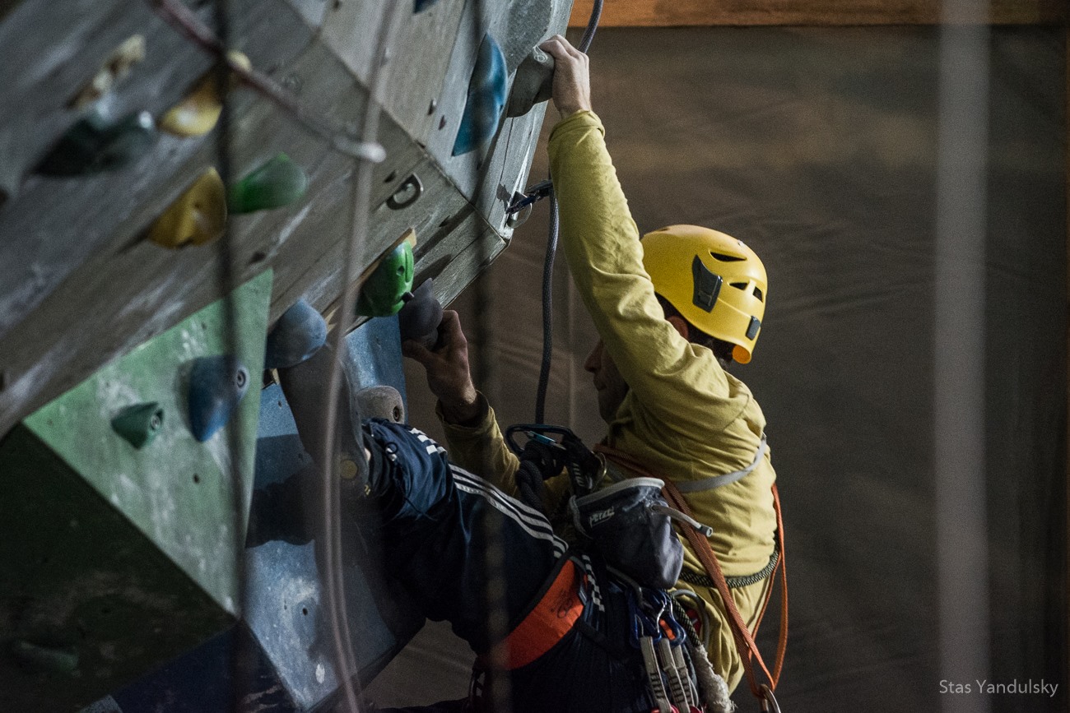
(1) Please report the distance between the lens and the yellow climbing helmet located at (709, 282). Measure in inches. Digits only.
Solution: 130
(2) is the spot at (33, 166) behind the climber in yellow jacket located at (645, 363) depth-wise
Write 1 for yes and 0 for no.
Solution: 0
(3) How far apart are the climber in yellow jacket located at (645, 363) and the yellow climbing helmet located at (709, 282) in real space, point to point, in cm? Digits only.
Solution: 51
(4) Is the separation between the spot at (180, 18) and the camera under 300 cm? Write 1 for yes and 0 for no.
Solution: 1
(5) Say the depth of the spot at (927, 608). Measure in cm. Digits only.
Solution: 467
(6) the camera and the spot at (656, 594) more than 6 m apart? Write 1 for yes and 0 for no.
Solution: 0
